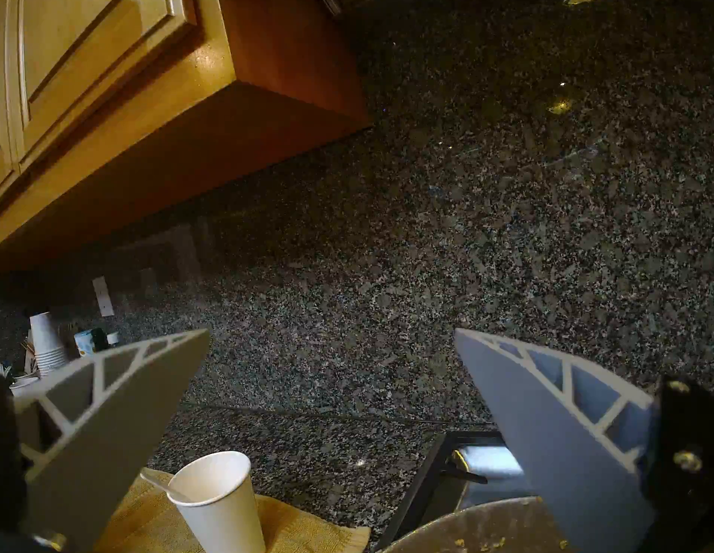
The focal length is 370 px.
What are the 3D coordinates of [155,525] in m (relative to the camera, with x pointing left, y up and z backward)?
(0.261, -0.337, -0.434)

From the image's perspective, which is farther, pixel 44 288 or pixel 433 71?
pixel 44 288

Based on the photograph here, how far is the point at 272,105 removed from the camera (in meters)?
0.332

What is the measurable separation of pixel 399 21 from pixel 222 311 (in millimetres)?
603

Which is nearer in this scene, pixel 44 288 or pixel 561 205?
pixel 561 205

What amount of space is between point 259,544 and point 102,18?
57.0 centimetres

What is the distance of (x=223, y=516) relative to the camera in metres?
0.330

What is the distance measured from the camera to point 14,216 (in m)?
0.515

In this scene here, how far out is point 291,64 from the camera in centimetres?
33.3

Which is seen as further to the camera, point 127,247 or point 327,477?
point 127,247

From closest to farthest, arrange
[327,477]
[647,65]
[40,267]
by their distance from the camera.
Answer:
[647,65], [327,477], [40,267]

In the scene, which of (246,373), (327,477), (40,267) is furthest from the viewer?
(40,267)

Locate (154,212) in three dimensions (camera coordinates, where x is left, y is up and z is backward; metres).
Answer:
(0.436, 0.133, -0.734)

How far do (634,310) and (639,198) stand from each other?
13.4 cm

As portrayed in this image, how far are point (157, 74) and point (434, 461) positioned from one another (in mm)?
511

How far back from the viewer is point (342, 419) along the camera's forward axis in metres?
0.639

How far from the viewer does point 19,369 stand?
100.4 cm

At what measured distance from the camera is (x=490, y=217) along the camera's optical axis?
467mm

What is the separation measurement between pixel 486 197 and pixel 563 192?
0.090m

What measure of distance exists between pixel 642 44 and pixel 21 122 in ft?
2.662

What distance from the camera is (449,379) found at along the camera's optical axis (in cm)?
54.3

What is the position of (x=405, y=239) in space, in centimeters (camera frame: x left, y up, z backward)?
(-7.0, 5.1, -52.3)

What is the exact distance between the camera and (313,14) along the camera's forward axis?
1.289 feet
